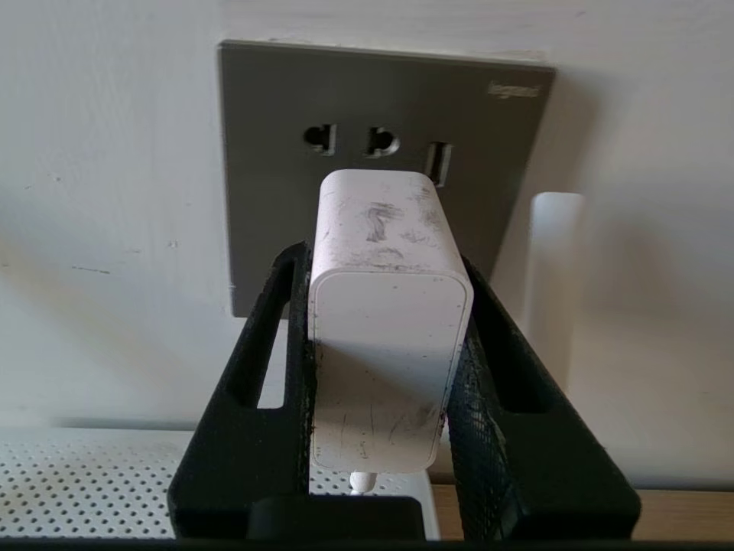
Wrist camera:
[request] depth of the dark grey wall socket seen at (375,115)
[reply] About 0.140 m from the camera.
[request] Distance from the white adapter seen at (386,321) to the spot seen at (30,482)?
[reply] Just about 0.177 m.
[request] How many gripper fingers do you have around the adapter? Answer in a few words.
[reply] Two fingers
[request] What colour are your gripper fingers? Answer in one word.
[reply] Black
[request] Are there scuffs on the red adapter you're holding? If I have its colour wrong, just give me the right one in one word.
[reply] White
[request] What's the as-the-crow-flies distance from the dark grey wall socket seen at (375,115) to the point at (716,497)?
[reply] That's roughly 0.258 m.
